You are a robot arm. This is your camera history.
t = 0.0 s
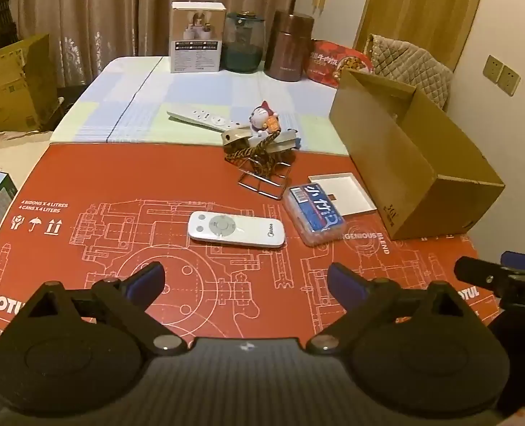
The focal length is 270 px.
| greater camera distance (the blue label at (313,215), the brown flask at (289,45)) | the brown flask |
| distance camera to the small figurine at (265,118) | 0.466 m |
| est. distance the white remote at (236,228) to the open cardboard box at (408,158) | 0.250 m |
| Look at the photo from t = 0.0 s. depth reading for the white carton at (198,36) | 0.554 m |
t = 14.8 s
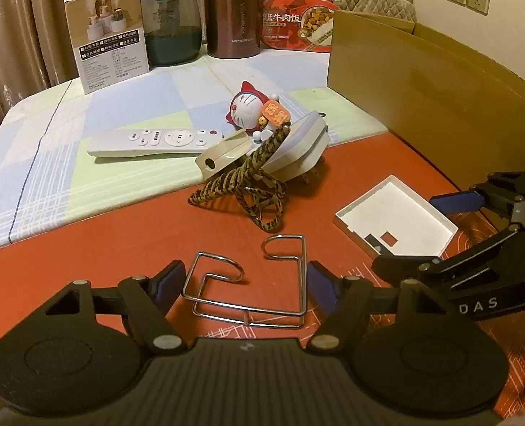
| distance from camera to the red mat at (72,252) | 0.179 m |
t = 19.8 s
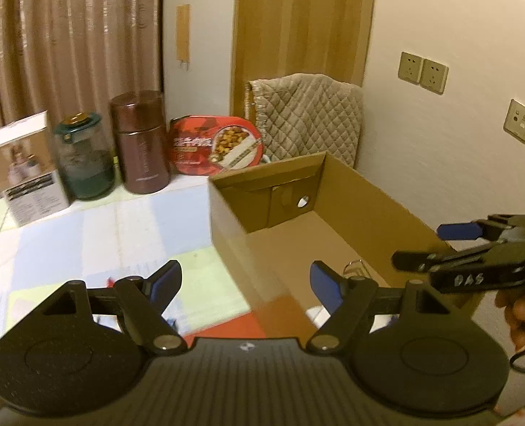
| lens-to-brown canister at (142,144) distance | 0.459 m |
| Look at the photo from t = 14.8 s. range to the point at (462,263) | 0.115 m |
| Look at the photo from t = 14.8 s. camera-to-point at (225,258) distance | 0.183 m |
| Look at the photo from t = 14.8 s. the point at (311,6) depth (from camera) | 0.456 m |
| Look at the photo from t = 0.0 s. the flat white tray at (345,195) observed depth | 0.422 m |
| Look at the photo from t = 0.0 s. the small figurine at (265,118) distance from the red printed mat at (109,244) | 0.335 m |
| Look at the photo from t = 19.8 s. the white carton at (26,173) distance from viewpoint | 0.352 m |
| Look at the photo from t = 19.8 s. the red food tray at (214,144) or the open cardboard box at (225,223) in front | the open cardboard box |
